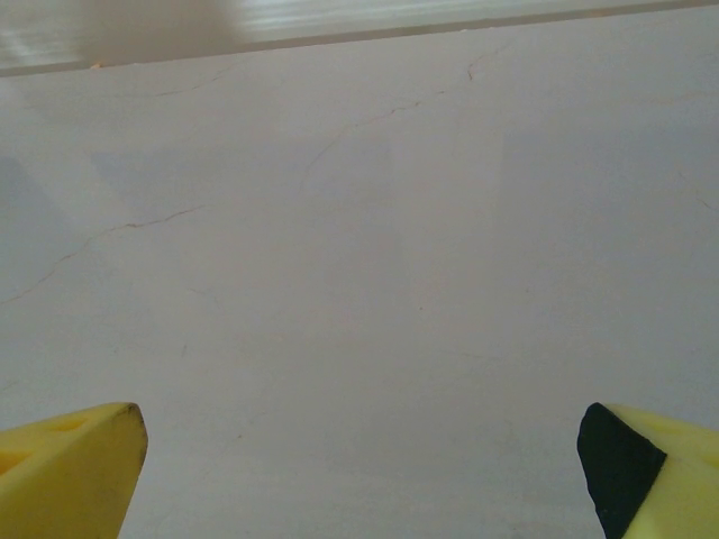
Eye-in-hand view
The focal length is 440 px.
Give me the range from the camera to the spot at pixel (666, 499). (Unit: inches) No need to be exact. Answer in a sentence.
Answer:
I'd say 3 in.
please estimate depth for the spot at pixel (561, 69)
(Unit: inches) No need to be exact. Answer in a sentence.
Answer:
The camera is 12 in from the spot at pixel (561, 69).
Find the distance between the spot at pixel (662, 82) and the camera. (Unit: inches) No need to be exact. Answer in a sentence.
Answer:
The spot at pixel (662, 82) sits about 11 in away.
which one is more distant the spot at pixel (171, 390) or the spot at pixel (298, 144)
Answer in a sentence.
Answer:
The spot at pixel (298, 144) is more distant.
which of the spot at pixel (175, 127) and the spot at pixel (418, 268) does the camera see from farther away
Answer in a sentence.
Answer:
I think the spot at pixel (175, 127).
